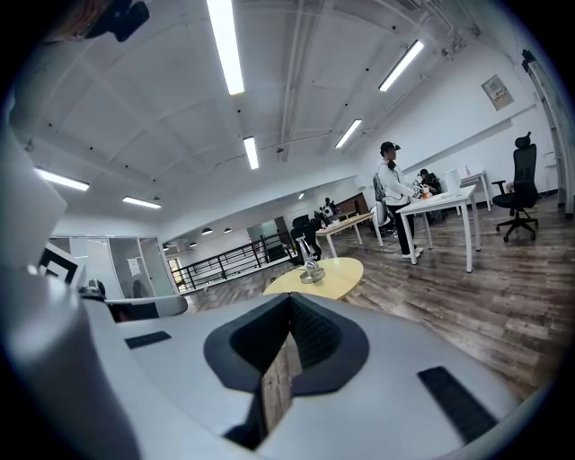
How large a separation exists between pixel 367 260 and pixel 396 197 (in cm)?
120.3

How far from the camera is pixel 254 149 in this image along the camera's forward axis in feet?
8.482

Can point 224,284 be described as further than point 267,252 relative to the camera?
No

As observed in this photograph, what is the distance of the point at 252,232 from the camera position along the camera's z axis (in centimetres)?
518.8

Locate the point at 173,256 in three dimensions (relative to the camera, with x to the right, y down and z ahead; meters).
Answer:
(-5.068, 1.307, 4.864)

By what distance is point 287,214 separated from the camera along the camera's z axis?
17.424 feet

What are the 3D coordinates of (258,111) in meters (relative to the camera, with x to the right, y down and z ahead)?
(-0.674, -2.527, 2.421)

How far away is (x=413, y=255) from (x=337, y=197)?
175.43 inches

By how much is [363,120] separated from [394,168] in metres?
2.994

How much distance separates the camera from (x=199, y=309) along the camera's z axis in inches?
95.64

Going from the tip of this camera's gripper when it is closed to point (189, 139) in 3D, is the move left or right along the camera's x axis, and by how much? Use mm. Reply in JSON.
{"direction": "left", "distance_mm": 2354}

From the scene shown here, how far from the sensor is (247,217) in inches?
204.12

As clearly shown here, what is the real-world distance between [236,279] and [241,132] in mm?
4328

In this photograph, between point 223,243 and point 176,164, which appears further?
point 223,243

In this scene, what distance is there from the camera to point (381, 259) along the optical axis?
79.27 inches

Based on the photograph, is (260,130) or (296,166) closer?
(260,130)

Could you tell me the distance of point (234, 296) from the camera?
8.969 ft

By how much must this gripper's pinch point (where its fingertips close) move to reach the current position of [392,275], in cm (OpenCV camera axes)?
(133.8, 57.4, 134.7)

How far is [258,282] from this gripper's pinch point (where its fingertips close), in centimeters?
350.8

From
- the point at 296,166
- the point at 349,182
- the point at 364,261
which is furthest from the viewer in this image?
the point at 349,182

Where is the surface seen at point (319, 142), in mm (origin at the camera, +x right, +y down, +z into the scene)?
(1011, -2815, 4047)

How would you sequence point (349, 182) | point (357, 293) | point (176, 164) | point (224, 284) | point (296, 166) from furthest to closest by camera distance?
1. point (349, 182)
2. point (296, 166)
3. point (224, 284)
4. point (176, 164)
5. point (357, 293)

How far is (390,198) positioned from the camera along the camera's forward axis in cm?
163.1

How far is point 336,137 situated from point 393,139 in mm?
1765

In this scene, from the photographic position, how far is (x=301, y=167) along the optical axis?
4.700 meters

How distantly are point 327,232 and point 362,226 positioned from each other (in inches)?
152.73

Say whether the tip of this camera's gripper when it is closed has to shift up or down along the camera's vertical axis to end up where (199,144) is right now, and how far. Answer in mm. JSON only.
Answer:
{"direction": "up", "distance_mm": 2124}
